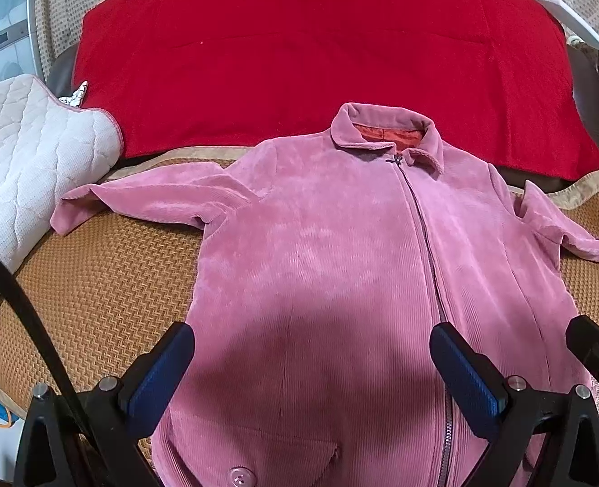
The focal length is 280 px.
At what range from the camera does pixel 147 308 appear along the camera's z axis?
9.22 inches

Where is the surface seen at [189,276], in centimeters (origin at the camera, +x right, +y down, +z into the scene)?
(-11.1, 3.3, 26.5)

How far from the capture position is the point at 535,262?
0.244 m

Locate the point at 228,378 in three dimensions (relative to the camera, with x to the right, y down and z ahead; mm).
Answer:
(-54, 100, 187)

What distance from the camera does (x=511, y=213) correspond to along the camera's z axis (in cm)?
30.7

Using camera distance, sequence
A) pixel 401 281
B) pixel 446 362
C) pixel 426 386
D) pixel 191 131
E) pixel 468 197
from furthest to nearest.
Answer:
pixel 191 131 → pixel 468 197 → pixel 401 281 → pixel 426 386 → pixel 446 362

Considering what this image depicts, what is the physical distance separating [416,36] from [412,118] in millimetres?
174

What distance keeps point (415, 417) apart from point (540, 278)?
0.224m

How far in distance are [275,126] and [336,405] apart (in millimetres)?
452

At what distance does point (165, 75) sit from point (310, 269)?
1.614 feet

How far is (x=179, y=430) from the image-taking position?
0.154 meters

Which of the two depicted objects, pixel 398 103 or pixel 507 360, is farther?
pixel 398 103

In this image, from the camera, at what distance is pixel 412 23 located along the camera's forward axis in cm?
36.3

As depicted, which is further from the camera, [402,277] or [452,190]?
[452,190]

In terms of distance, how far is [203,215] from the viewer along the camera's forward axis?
0.295 meters

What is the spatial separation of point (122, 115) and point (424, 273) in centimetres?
63.3

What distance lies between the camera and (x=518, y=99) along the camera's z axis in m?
0.380

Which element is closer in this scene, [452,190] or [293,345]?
[293,345]

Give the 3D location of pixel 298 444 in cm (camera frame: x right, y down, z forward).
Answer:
(-0.3, 13.3, 15.1)

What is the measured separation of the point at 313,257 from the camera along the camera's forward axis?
26.8 centimetres

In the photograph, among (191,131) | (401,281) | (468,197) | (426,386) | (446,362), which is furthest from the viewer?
(191,131)

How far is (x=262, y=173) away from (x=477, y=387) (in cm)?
35.9

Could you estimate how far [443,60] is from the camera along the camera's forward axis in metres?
0.383
